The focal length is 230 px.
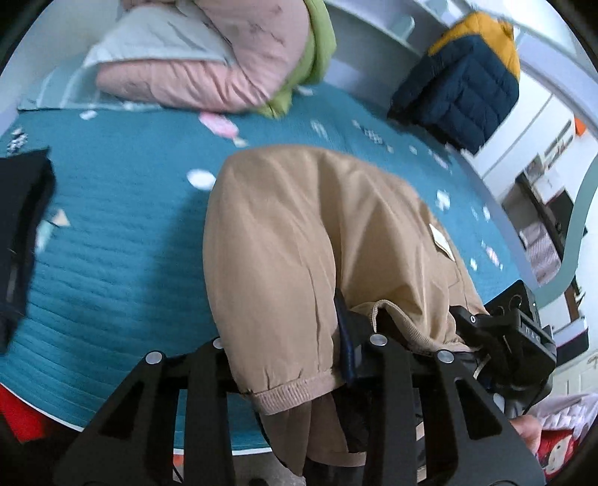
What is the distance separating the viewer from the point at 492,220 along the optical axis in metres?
0.891

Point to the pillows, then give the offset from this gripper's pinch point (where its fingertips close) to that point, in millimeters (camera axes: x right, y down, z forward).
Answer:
(209, 71), offset (-179, -376, 216)

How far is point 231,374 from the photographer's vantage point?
68mm

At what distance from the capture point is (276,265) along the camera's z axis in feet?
0.312

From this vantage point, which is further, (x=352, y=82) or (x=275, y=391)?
(x=352, y=82)

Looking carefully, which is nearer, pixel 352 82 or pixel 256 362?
pixel 256 362

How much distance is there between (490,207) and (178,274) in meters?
1.477

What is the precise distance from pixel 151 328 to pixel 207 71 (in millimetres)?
460

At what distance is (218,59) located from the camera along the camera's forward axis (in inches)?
13.53

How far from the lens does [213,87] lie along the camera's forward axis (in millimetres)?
366

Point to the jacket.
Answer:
(299, 239)

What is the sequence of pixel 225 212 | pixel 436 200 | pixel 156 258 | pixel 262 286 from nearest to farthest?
1. pixel 262 286
2. pixel 225 212
3. pixel 156 258
4. pixel 436 200

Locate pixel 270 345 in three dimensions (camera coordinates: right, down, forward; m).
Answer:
(-0.010, 0.036, 0.074)

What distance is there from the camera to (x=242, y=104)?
1.346 feet

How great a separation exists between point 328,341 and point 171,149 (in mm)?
380

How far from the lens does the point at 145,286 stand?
199 millimetres

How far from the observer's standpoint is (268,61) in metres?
0.358

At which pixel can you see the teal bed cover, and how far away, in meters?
(111, 232), 0.209 meters

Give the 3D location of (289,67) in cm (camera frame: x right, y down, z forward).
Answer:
(-2.0, -36.8, 38.9)

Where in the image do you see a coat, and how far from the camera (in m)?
(464,100), 0.686 m

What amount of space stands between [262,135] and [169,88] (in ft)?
0.764
